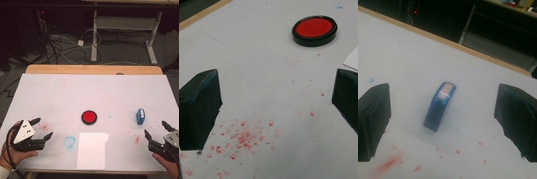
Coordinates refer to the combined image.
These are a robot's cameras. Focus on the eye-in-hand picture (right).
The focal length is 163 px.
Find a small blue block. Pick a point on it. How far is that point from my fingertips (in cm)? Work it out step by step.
Where the fingertips would meet: pixel (442, 98), depth ≈ 11.2 cm
Small blue block: pixel (440, 107), depth ≈ 20.4 cm
Ahead = object depth - fingertip depth = 20.4 - 11.2 = 9.2 cm
Right of the fingertips ≈ 0.4 cm
Down from the fingertips ≈ 1.5 cm
Straight-line distance = √(ahead² + right² + down²) = √(9.2² + 0.4² + 1.5²) = 9.3 cm
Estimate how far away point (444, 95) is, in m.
0.205
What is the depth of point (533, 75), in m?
1.557
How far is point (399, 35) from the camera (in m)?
0.454
